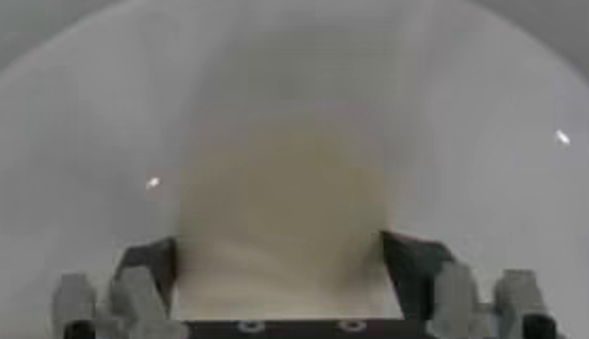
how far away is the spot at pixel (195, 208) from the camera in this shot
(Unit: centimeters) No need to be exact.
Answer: 25 cm.
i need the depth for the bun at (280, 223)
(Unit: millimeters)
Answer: 257 mm.
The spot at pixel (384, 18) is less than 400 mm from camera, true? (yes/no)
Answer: Yes.
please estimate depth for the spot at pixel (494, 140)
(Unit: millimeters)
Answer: 258 mm.
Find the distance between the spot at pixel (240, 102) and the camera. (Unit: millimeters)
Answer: 230 mm.
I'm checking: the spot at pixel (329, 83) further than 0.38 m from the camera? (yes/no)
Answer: No.
